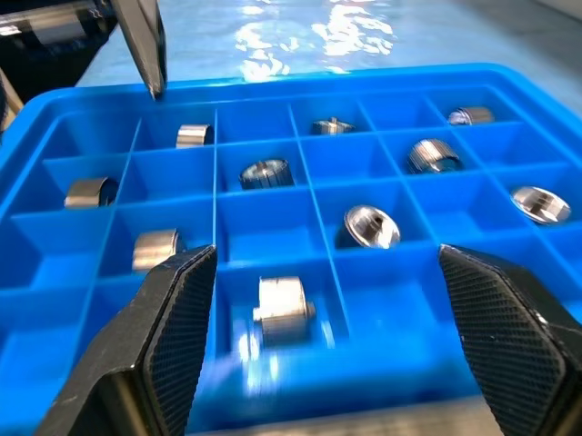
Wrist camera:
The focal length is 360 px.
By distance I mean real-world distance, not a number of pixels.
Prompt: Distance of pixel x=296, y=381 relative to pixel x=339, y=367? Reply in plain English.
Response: The estimated distance from pixel x=296, y=381 to pixel x=339, y=367 is 0.6 in.

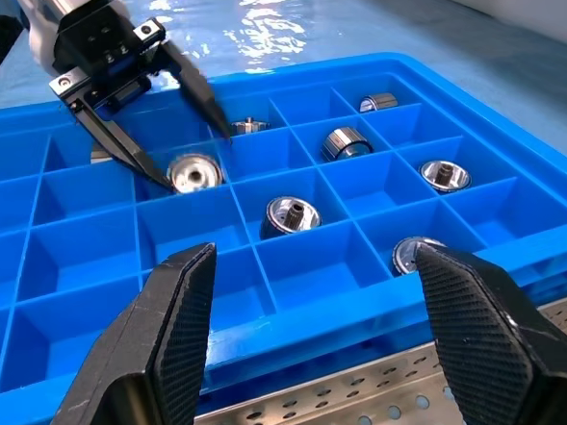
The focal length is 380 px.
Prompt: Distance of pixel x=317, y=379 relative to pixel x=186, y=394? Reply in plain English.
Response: The estimated distance from pixel x=317, y=379 to pixel x=186, y=394 is 3.5 in.

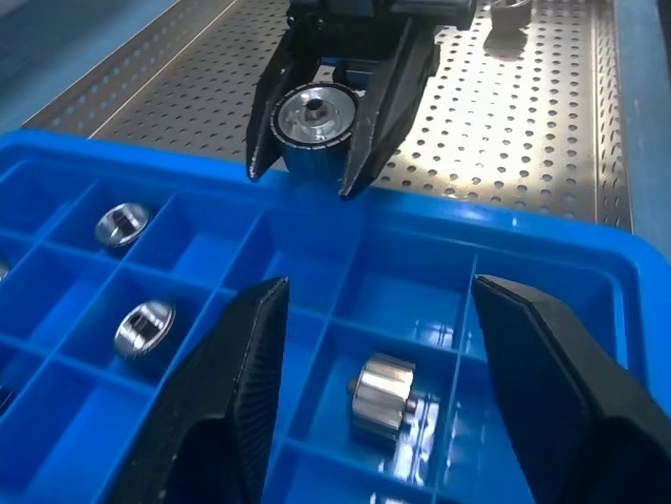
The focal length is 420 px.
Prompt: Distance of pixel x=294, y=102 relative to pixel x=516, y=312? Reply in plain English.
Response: The estimated distance from pixel x=294, y=102 to pixel x=516, y=312 is 5.0 in.

